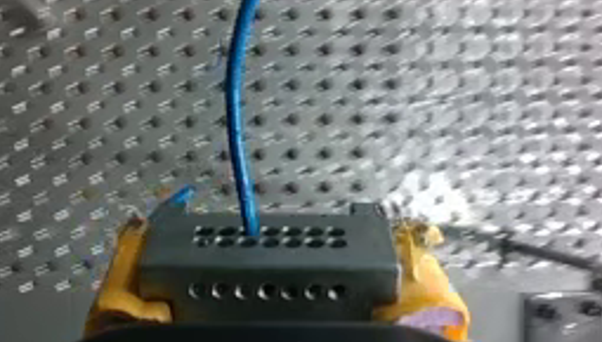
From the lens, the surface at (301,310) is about 11.8cm away.
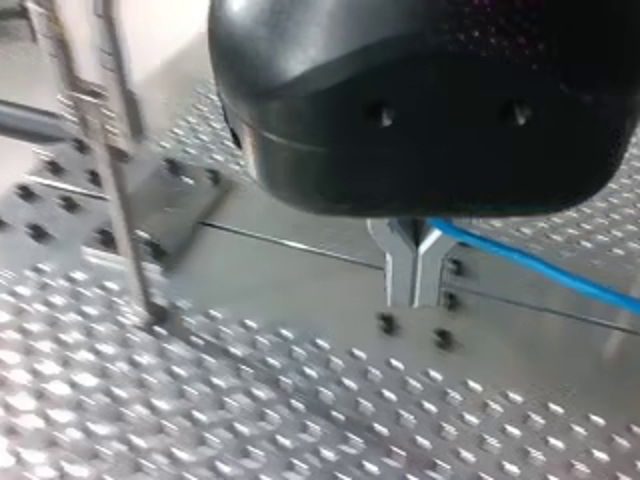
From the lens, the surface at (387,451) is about 27.0cm away.
